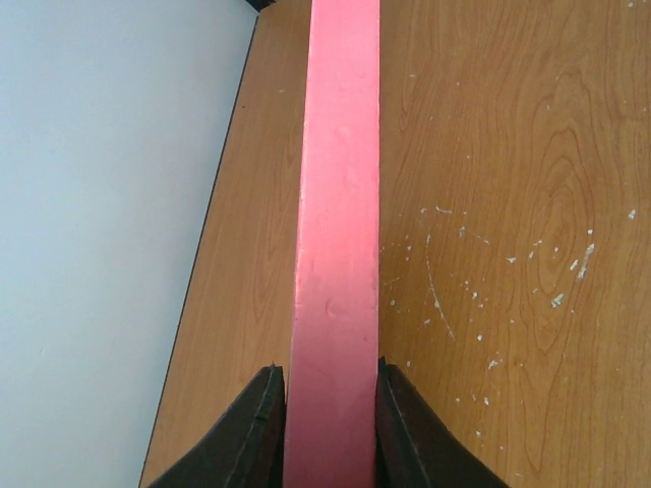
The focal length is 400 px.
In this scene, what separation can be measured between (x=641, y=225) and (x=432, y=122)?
0.235 meters

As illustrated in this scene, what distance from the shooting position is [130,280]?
66.4 cm

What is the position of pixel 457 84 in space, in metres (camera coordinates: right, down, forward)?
(0.157, -0.187, 0.460)

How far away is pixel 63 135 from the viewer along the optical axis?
577 mm

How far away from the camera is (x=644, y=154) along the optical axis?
33.0 centimetres

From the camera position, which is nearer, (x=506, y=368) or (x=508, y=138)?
(x=506, y=368)

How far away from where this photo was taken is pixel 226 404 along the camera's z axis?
0.581m

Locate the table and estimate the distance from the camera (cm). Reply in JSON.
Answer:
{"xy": [508, 203], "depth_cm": 39.1}

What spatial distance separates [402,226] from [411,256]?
39 mm

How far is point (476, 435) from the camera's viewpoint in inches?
14.16

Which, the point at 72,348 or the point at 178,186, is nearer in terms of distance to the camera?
the point at 72,348

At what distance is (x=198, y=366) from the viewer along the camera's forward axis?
25.21 inches

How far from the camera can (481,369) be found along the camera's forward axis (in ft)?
1.216

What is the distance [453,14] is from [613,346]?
0.411m

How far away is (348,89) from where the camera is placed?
10.1 centimetres

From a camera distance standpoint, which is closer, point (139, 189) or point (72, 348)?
point (72, 348)

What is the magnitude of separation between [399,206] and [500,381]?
21.5cm

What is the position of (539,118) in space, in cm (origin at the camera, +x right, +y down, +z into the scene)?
(21.6, -12.6, 39.1)
